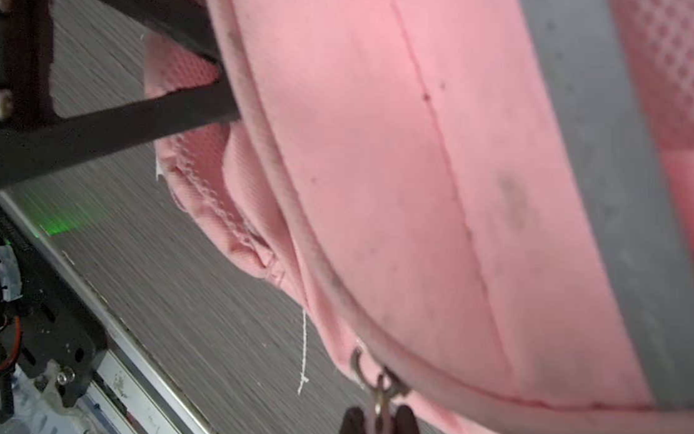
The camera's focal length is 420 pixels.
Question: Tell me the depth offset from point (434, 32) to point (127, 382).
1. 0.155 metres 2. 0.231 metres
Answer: 2.

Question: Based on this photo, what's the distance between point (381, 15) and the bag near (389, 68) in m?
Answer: 0.009 metres

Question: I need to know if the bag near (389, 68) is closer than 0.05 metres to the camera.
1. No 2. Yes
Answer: 1.

